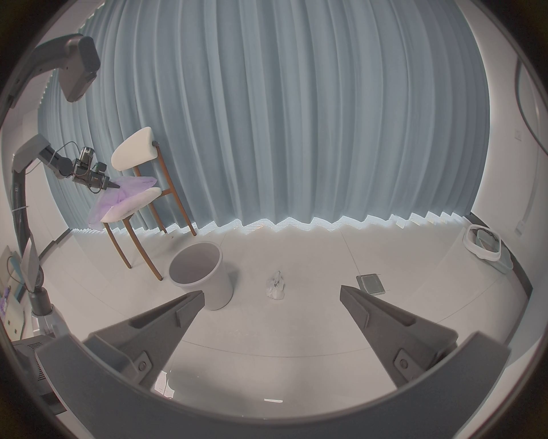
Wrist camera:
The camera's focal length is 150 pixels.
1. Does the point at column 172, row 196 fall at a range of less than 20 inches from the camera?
No.
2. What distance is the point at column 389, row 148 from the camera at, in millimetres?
701 millimetres.
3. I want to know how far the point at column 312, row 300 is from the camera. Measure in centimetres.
57.2 centimetres.
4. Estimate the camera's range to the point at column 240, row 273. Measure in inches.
27.4 inches.
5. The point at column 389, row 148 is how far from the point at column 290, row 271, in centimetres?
91.9 centimetres.
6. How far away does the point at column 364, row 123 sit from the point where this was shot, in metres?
0.648 metres.
